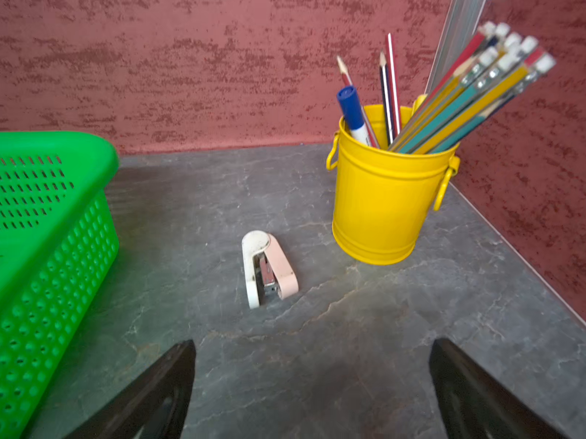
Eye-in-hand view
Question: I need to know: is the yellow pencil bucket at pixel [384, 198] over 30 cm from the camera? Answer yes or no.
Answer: no

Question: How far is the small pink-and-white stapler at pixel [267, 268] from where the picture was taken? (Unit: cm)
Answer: 22.0

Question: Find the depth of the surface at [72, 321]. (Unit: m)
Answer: 0.193

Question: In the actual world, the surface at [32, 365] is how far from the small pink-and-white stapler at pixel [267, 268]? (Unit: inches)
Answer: 6.0

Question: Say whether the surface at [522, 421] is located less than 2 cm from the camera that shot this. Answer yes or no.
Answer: no

